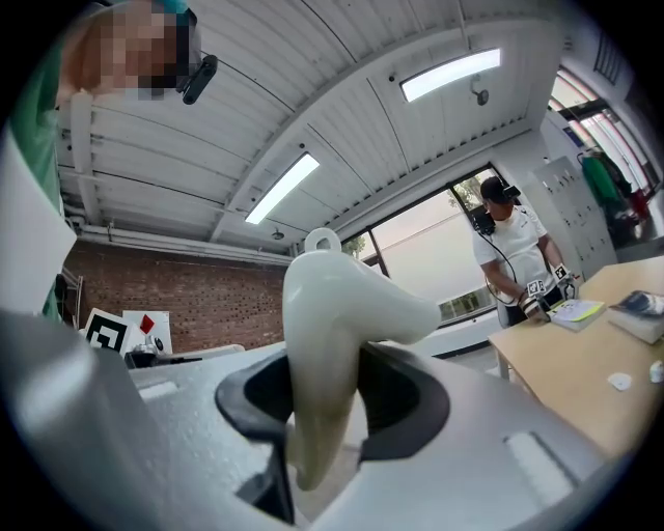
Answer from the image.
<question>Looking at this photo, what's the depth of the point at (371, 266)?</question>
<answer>The depth is 2.942 m.</answer>
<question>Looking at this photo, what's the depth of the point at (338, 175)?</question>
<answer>The depth is 2.029 m.</answer>
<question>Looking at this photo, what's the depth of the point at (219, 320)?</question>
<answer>The depth is 2.023 m.</answer>
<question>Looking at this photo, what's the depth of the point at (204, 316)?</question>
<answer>The depth is 1.867 m.</answer>
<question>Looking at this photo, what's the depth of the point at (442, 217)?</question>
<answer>The depth is 2.298 m.</answer>
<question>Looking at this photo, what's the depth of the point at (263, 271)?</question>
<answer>The depth is 3.060 m.</answer>
